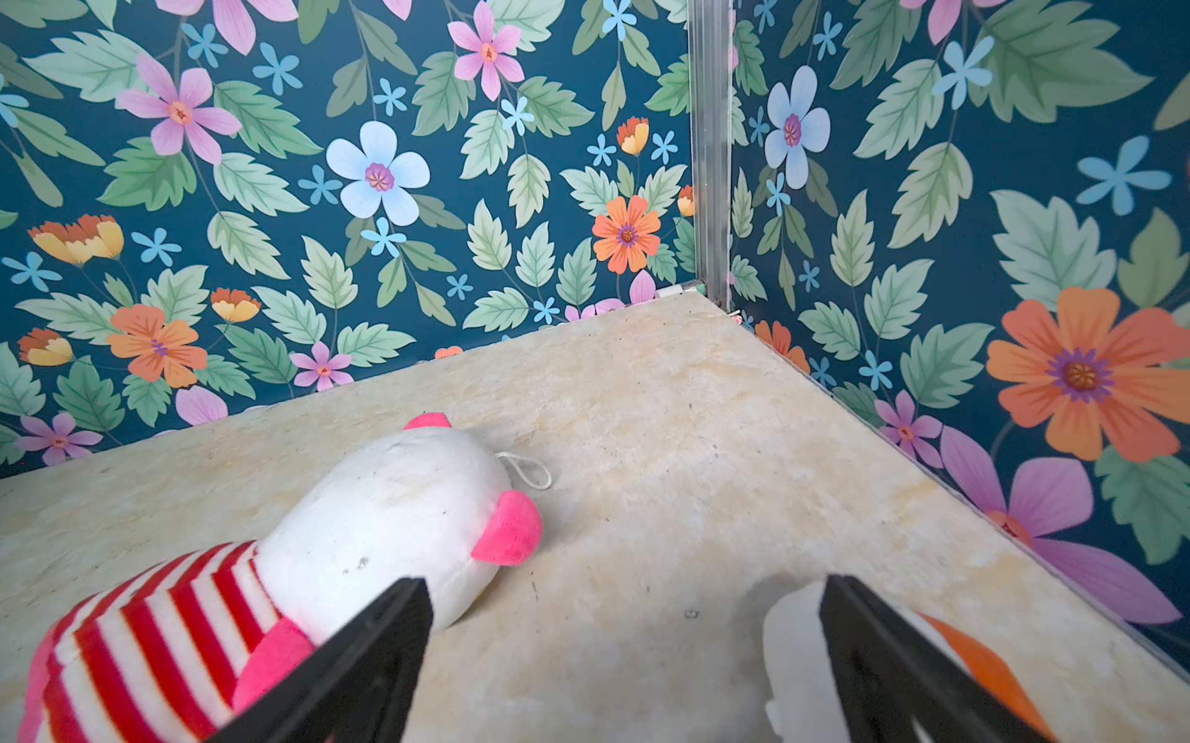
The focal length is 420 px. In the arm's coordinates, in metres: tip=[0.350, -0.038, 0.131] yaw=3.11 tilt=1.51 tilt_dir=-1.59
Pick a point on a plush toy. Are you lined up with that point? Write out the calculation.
Plush toy: at (167, 654)
Going straight down, the gripper lands: below the image
Gap right in the image ≈ -0.178 m
Gap up in the image ≈ 0.026 m
Image right, in the arm's axes = (cos(yaw), sin(yaw)) = (cos(3.11), sin(3.11)) = (-1.000, 0.032)
Image up, in the arm's axes = (-sin(yaw), cos(yaw)) = (-0.032, -1.000)
Move = gap right * image right + gap up * image up = -0.178 * (-1.000, 0.032) + 0.026 * (-0.032, -1.000) = (0.177, -0.032) m
Target = tip + move = (0.350, -0.038) + (0.177, -0.032) = (0.527, -0.070) m
Length of the move = sqrt(0.177^2 + (-0.032)^2) = 0.180 m
Lined up (within 0.02 m)? 0.180 >= 0.02, so no
